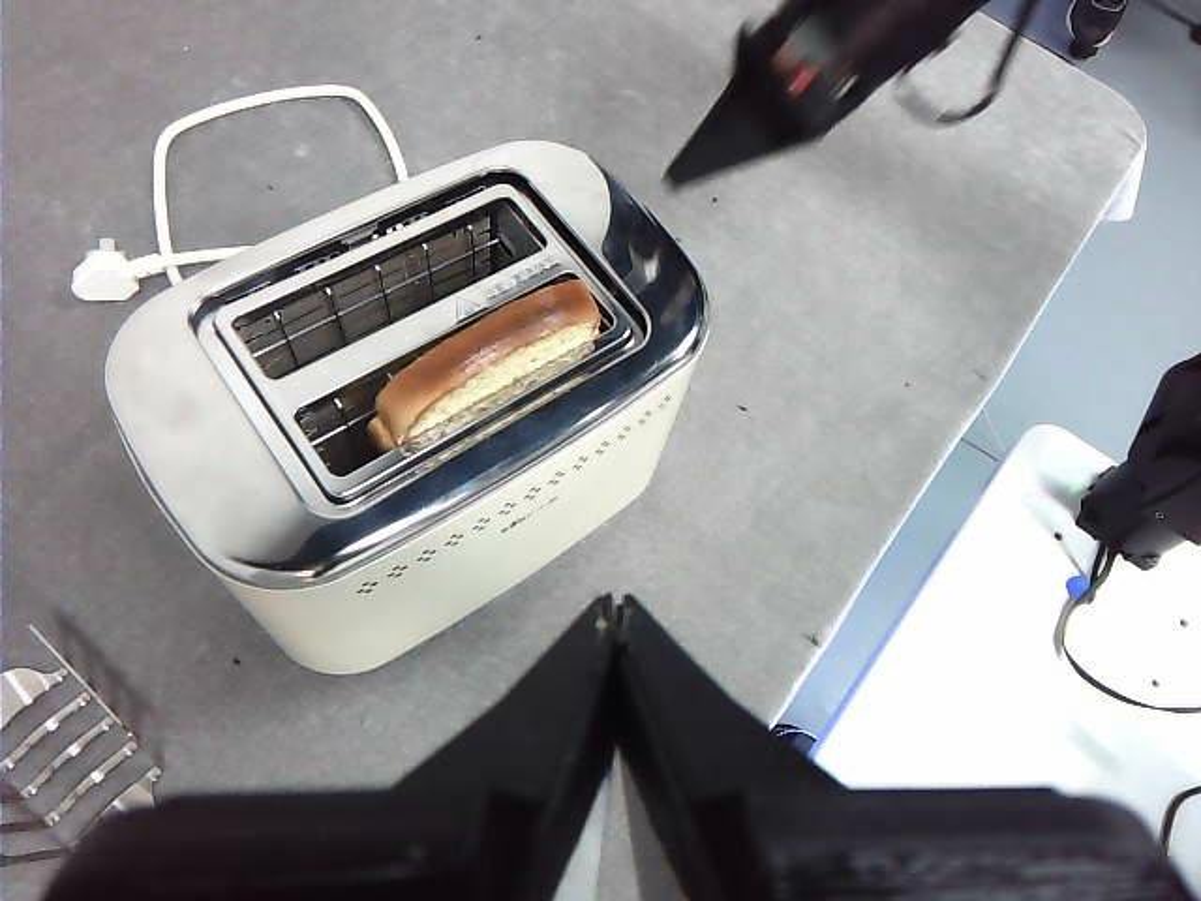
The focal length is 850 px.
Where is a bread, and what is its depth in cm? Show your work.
Location: (545, 329)
Edges: (368, 428), (596, 302)
Size in the image = √((596 - 368)² + (428 - 302)²) = 260 px
Physical size ≈ 10.5 cm
Distance = focal length × physical size / size in the image = 850 × 10.5 / 260 = 34.3 cm
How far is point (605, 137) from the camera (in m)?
0.679
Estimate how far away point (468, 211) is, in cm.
40.6
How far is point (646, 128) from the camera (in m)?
0.688
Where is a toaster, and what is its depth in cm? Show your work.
Location: (248, 374)
Edges: (179, 532), (674, 244)
Size in the image = √((674 - 179)² + (532 - 244)²) = 573 px
Physical size ≈ 24.5 cm
Distance = focal length × physical size / size in the image = 850 × 24.5 / 573 = 36.3 cm
